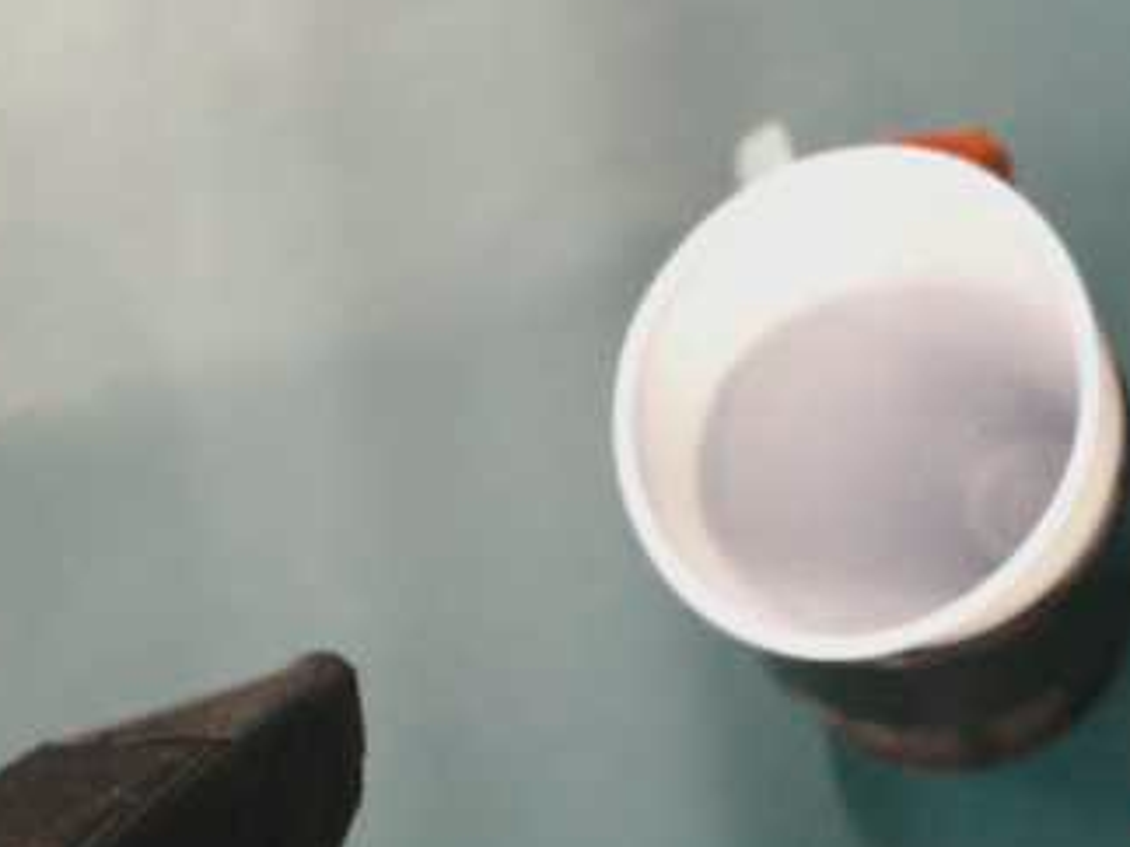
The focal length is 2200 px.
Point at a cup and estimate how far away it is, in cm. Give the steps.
Pixel: (872, 428)
Endpoints: (764, 177), (1001, 757)
Span in the image = sqrt((1001 - 764)^2 + (757 - 177)^2) = 627 px
Real span: about 10.4 cm
Depth = focal length * real span / span in the image = 2200 * 10.4 / 627 = 36.5 cm
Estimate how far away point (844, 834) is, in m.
0.397
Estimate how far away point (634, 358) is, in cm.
34.2
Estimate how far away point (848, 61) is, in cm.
45.6
